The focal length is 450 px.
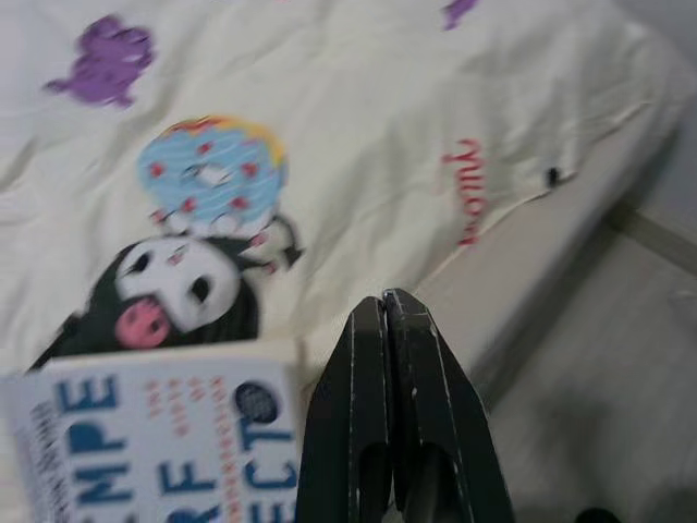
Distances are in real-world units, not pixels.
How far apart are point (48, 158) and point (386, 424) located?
47.4cm

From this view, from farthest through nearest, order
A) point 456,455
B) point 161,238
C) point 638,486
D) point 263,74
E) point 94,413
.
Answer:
1. point 638,486
2. point 263,74
3. point 161,238
4. point 94,413
5. point 456,455

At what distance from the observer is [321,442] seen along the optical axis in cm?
6.8

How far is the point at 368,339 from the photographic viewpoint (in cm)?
8.5

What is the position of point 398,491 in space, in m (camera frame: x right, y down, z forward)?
(0.007, 0.037, 0.074)

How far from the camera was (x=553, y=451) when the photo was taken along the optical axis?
0.83 metres

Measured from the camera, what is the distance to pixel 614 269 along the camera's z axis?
87.7 centimetres

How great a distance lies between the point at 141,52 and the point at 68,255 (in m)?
0.23

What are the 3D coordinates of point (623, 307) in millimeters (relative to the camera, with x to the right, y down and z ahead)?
(503, 84, 860)

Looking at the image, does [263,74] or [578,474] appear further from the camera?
[578,474]

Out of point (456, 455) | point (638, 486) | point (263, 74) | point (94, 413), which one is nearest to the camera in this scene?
point (456, 455)

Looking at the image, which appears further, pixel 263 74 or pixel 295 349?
pixel 263 74

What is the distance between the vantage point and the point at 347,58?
17.13 inches

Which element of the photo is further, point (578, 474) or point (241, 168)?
point (578, 474)

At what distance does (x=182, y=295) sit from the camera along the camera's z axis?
361 millimetres

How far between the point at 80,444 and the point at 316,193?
0.26 metres

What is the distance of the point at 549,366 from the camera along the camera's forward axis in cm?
84.9

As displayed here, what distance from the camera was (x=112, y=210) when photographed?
1.296 feet

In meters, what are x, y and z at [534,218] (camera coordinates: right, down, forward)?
(0.166, -0.042, 0.425)

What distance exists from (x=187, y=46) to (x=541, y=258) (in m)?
0.41

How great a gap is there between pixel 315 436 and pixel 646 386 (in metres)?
0.96

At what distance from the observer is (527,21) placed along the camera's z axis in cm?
40.8

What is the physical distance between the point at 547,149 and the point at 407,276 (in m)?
0.18
